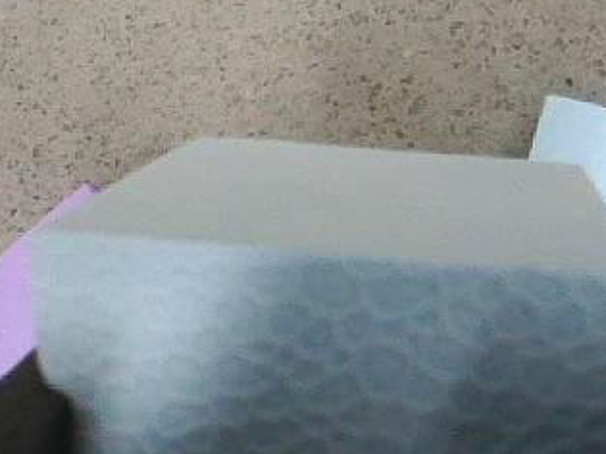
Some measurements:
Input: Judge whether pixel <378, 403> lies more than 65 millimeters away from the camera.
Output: yep
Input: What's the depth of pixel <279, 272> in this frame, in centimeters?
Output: 8.6 centimeters
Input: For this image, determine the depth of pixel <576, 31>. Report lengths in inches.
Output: 10.7 inches
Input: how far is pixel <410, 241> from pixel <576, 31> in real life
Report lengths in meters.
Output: 0.204 meters
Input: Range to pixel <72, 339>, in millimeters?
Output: 91 millimeters
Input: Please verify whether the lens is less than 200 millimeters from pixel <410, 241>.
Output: yep
